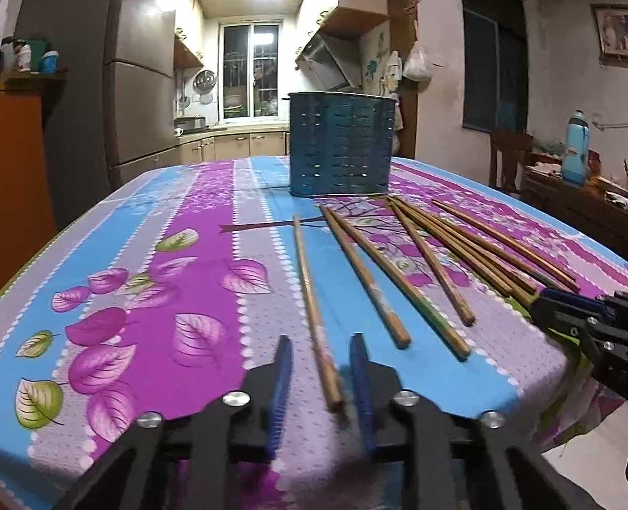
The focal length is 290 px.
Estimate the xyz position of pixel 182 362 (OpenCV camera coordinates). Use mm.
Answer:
(-64, 52, 126)

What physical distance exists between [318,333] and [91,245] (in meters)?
0.268

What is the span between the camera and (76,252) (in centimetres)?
23.5

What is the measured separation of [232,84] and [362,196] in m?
3.576

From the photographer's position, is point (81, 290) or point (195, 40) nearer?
point (81, 290)

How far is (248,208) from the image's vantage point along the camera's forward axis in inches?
13.33

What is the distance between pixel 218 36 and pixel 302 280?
388.4 cm

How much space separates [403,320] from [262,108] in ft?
12.399

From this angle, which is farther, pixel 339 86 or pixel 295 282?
pixel 339 86

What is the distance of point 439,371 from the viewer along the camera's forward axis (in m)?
0.122

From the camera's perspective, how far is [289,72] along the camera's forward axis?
10.258ft

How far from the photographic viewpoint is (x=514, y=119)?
174.3 cm

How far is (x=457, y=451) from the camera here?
0.056m

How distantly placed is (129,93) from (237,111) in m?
2.867

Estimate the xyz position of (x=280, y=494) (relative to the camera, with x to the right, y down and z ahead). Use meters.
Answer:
(-0.012, 0.083, 0.076)

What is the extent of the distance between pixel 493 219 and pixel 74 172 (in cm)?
112.2

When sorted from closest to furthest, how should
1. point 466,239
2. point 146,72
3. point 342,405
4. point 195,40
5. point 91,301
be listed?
point 342,405 → point 91,301 → point 466,239 → point 146,72 → point 195,40

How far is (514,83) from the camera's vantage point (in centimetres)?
159.2

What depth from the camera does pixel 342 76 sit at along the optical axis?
217.8 centimetres

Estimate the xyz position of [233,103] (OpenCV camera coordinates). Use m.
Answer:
(-1.012, -1.899, 3.210)

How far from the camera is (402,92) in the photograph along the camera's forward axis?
58.37 inches

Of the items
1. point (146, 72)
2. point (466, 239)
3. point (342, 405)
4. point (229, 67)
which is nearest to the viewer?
point (342, 405)

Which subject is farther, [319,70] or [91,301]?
[319,70]
